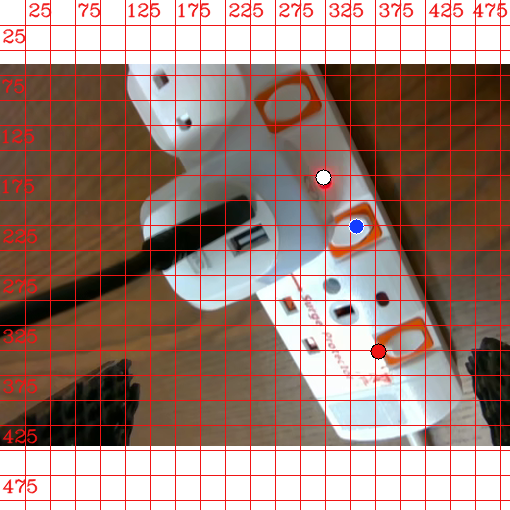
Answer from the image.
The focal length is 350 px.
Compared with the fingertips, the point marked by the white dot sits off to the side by 0.5 inches to the right.
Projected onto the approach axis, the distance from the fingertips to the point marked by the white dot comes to 2.4 inches.
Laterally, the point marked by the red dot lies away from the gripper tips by 1.5 inches to the right.
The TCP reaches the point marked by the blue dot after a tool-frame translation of 1.0 inches to the right, 0.9 inches up and 2.3 inches forward.
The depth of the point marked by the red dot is 5.9 inches.
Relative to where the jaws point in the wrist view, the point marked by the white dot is 1.7 inches up.
